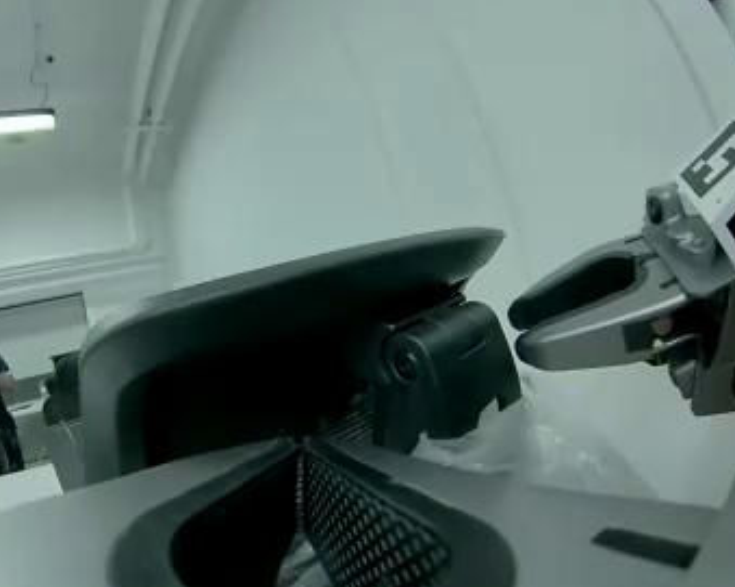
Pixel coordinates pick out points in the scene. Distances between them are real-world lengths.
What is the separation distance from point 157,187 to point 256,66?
2.533 meters

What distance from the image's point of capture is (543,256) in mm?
757

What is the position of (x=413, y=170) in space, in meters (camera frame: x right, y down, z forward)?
(0.145, -0.369, 0.958)

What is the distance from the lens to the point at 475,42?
70.7 cm

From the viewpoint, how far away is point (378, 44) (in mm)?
906

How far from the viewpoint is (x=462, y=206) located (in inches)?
34.45

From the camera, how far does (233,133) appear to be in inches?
68.88

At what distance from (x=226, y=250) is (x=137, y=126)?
1310 mm

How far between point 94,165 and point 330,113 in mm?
3160

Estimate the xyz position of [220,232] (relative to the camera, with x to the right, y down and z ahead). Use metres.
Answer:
(-1.068, -0.445, 2.196)

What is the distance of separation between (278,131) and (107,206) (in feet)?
8.769

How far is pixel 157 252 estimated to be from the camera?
324.1 cm

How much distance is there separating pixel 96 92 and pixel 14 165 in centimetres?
124.0

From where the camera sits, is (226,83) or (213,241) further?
(213,241)

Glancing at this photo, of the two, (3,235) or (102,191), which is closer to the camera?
(3,235)

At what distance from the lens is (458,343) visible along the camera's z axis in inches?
5.52

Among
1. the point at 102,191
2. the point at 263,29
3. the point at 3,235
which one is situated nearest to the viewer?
the point at 263,29

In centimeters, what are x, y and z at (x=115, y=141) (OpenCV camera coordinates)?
(-258.5, -161.2, 257.7)

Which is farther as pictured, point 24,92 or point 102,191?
point 102,191

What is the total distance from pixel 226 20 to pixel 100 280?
9.757 feet

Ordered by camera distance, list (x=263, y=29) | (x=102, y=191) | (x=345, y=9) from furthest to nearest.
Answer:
(x=102, y=191), (x=263, y=29), (x=345, y=9)

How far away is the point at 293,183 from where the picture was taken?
1.414 meters

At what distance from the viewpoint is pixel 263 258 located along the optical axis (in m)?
1.780
